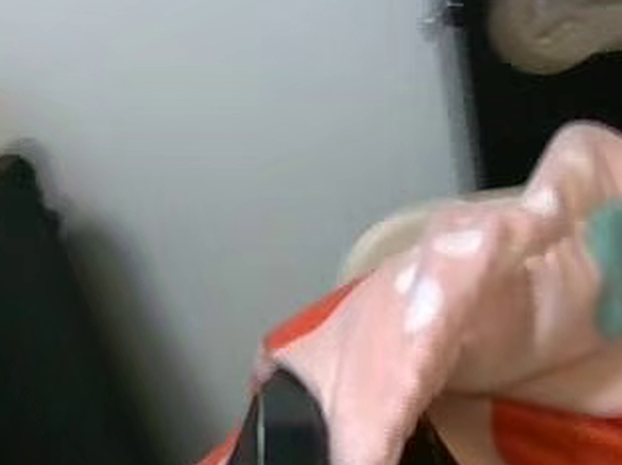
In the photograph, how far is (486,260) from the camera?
0.095m

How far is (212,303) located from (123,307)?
10.2 cm

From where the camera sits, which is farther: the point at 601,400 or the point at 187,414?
the point at 187,414

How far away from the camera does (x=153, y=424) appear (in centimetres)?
87.3

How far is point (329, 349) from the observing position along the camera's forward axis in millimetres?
92

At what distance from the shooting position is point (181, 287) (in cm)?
81.8

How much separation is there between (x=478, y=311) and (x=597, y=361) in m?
0.025

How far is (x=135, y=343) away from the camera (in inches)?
33.80

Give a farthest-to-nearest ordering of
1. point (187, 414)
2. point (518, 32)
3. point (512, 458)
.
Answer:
point (187, 414) → point (518, 32) → point (512, 458)

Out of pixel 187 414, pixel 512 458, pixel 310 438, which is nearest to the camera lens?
pixel 310 438

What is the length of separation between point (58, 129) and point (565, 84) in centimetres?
48.3

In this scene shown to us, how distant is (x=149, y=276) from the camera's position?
820 mm

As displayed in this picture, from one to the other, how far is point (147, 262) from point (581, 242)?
73.8 centimetres

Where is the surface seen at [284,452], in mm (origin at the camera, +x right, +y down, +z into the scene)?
(-3, 22, 79)

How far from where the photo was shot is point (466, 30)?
1.693 feet

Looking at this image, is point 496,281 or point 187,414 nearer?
point 496,281

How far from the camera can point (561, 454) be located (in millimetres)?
105

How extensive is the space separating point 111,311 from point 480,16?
0.509 metres

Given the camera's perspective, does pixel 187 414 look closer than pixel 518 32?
No

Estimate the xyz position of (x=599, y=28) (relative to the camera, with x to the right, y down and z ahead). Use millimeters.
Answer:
(163, -115, 475)

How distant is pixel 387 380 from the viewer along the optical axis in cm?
8.2

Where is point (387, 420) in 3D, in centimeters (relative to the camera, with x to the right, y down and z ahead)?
(0.7, 1.9, 7.9)

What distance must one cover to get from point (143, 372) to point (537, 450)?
80.0 cm
